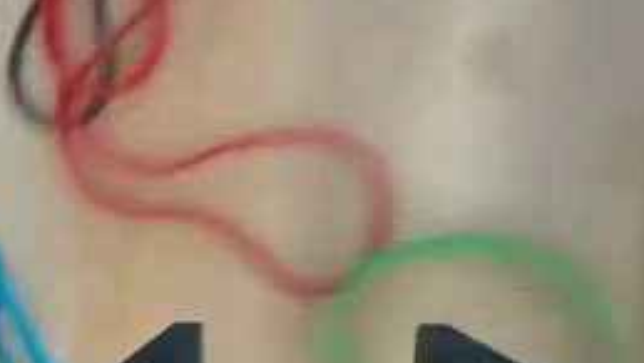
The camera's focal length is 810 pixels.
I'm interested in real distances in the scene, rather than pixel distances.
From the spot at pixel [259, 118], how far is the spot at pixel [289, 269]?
0.036 m

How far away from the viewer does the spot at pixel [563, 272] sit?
0.174 m

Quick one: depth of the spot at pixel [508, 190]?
0.177 m

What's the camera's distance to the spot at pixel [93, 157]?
0.204 m

